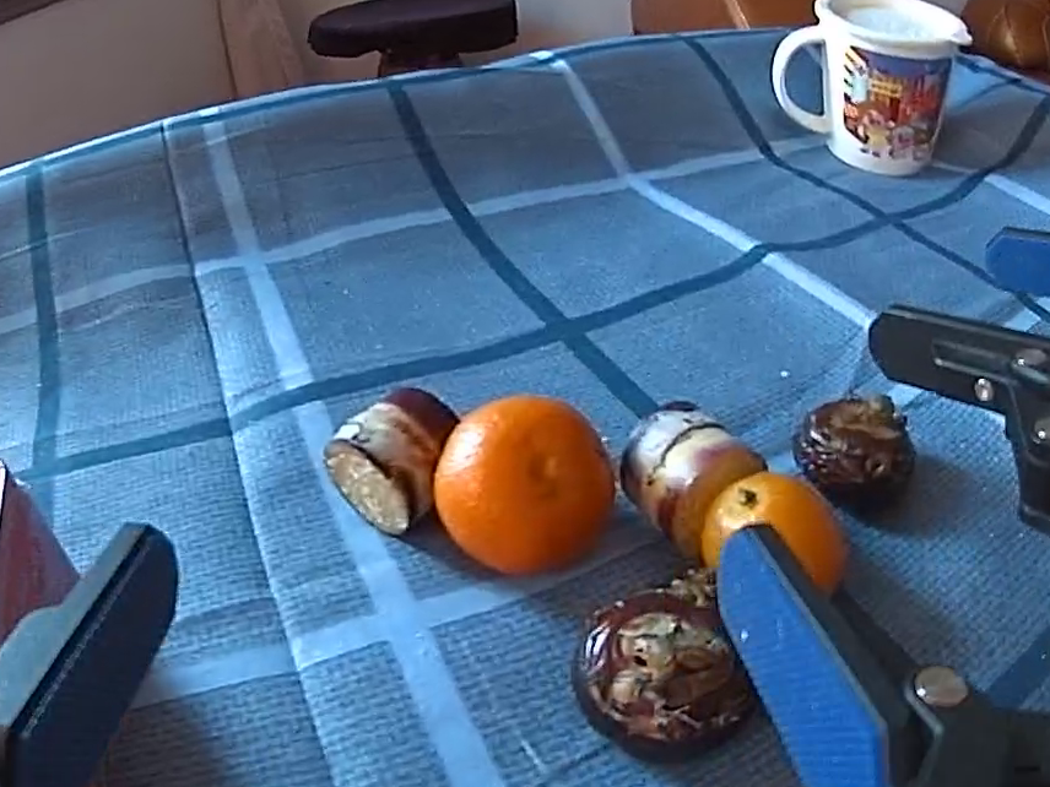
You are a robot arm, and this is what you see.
Q1. For a two-finger grasp, how wide is the small orange located at column 523, row 487?
A1. about 46mm

Q2. distance from camera to the mug located at column 883, row 88?
A2. about 365mm

Q3. Could you figure out which of the dark stool located at column 413, row 28 and the small orange located at column 523, row 487 is farther away?
A3. the dark stool

Q4. how far the small orange located at column 523, row 487 from the dark stool located at column 413, row 28
A4. about 1914mm

